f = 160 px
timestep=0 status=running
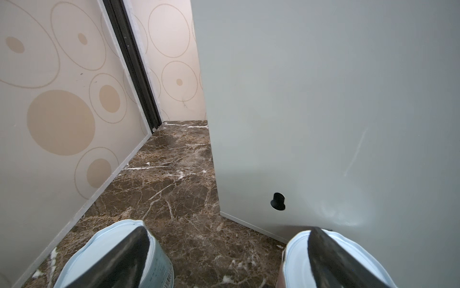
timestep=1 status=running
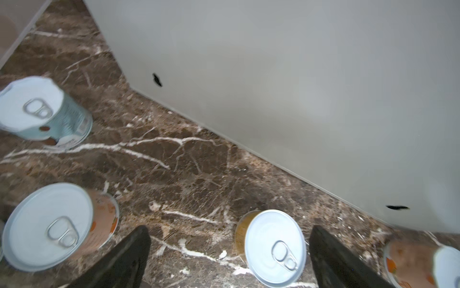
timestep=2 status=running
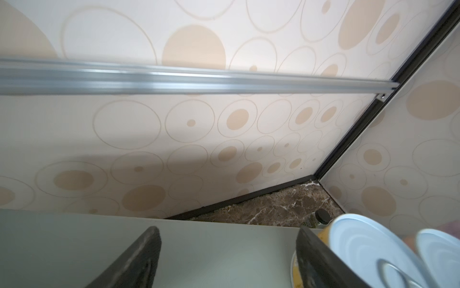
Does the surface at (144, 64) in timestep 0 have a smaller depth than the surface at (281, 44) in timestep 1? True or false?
False

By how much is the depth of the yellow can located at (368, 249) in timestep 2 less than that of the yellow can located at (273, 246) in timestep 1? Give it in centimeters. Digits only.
6.8

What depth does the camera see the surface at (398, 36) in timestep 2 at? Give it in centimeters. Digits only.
40.8

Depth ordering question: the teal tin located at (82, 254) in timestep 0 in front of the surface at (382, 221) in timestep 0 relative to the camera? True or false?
False

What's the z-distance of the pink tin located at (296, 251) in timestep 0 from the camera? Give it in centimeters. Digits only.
13.1

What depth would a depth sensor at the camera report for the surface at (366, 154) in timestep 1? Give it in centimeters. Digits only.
17.3

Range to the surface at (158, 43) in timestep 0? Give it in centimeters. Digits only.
41.6

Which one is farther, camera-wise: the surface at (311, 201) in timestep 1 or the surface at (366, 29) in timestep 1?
surface at (311, 201) in timestep 1

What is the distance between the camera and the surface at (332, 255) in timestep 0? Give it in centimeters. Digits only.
7.3

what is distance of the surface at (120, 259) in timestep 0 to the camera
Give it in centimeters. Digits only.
7.0

